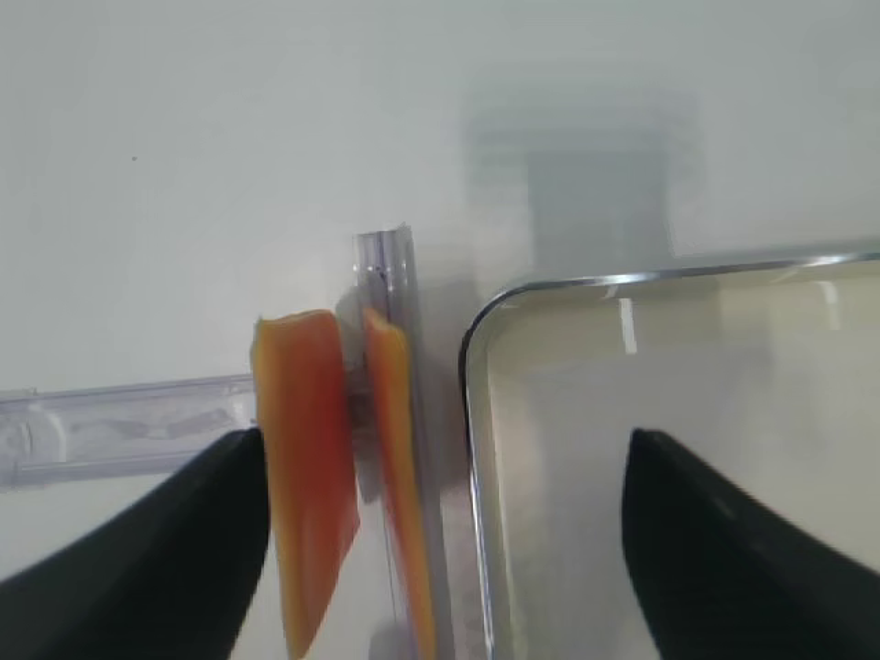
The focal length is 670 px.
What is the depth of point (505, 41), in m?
0.243
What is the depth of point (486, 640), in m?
0.264
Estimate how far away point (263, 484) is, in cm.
11.7
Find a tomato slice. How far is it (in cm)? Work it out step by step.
Position in the image: (304, 422)
Edge pixels: (292, 316), (324, 611)
Apparent size = √((324 − 292)² + (611 − 316)²) = 297 px
Real size ≈ 8.1 cm
Depth = focal length × real size / apparent size = 670 × 8.1 / 297 = 18.3 cm
